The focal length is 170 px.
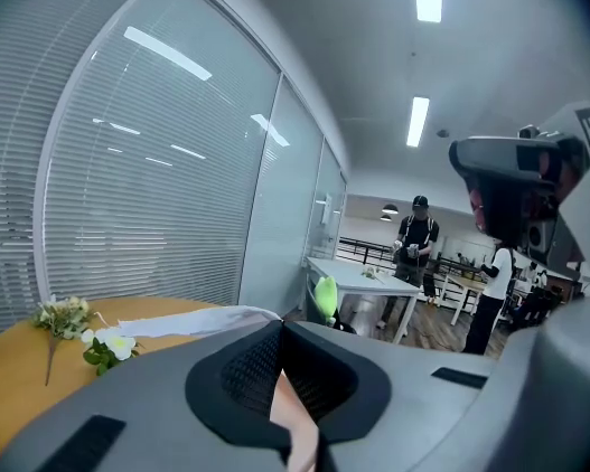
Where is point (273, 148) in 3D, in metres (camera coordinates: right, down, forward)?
(-0.170, -0.749, 1.333)

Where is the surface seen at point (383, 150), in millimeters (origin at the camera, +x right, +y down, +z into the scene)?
(2309, -2203, 3901)

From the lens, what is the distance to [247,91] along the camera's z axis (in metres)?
0.935

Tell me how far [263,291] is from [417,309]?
3.341 m

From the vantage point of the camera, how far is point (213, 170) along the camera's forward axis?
87.8cm

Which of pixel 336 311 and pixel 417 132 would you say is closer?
pixel 336 311

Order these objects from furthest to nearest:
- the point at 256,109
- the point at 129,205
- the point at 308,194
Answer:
the point at 308,194, the point at 256,109, the point at 129,205

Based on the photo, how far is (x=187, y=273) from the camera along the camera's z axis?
0.840 m

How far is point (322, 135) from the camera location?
2233mm

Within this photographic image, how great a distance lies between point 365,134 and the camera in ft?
12.211

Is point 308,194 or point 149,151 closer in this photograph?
point 149,151

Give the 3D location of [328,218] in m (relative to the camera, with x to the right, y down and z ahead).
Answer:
(0.630, -0.326, 3.141)

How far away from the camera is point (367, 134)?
3718mm

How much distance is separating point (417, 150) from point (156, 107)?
16.725 ft

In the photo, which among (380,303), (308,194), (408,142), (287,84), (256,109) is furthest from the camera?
(380,303)

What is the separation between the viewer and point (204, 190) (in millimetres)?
852

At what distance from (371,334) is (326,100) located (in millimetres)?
3329

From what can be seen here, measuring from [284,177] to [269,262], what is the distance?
83.6cm

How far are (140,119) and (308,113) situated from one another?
1.796m

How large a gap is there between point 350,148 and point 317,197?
91.72 inches

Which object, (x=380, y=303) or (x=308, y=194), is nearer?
(x=308, y=194)

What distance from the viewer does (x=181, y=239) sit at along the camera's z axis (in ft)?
2.570

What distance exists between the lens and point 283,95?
1.290m
